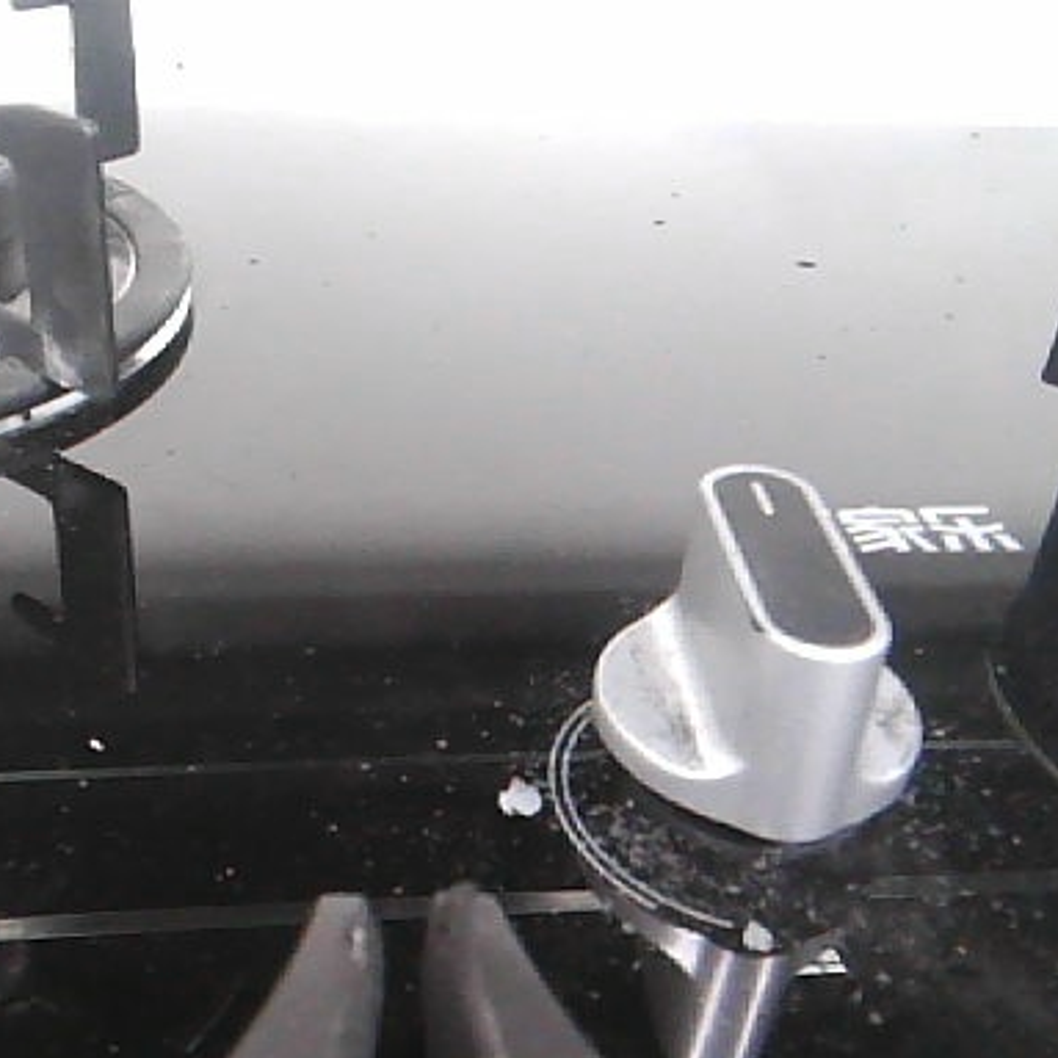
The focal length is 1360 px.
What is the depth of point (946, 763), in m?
0.202
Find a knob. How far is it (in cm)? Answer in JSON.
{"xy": [763, 694], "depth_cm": 16.8}
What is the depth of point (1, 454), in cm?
26.6
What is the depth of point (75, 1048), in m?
0.156
